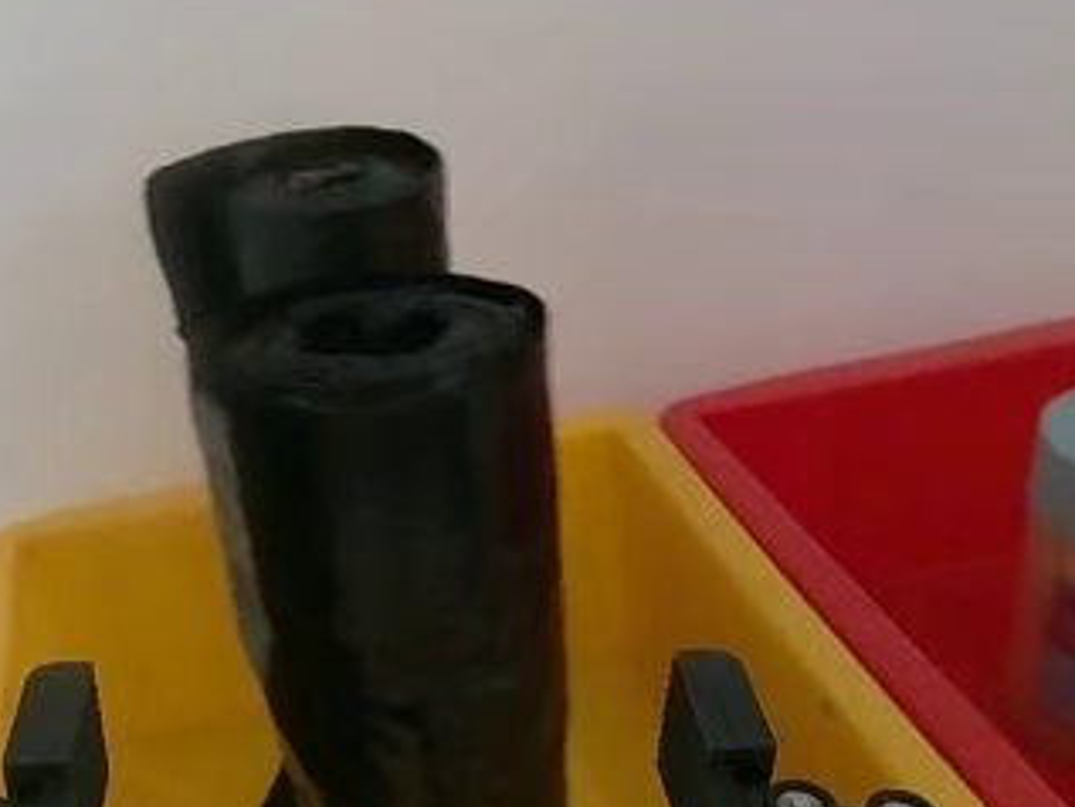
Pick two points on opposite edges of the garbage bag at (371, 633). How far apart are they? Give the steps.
Real span ~ 4.6 cm
Edge pixels: (266, 641), (561, 620)
Apparent span = sqrt((561 - 266)**2 + (641 - 620)**2) = 296 px
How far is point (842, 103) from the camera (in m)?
0.372
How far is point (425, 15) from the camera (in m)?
0.346
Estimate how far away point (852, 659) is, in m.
0.272
